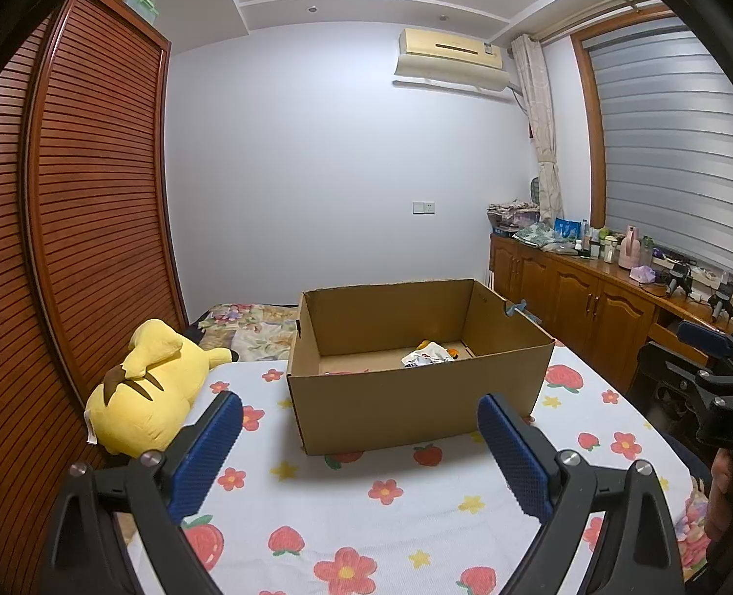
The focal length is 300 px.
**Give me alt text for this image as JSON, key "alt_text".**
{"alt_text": "Open cardboard box on a table with a strawberry and flower print cloth, with a yellow plush toy to the left and gripper jaws in the foreground"}

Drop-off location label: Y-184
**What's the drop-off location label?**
The drop-off label is Y-184.

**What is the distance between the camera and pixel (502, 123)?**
1.99 m

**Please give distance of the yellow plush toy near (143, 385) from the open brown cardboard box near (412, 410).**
0.57 m

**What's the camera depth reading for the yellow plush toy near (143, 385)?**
0.50 m

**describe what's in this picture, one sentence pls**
A gripper faces an open brown box holding a small crinkly packet, set on a fruit-and-flower patterned tablecloth in a room with a wooden louvred wardrobe, a wall air conditioner and a cluttered wooden cabinet by the window.

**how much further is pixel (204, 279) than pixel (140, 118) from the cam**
1.35 m

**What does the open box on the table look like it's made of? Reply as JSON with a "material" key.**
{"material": "cardboard"}

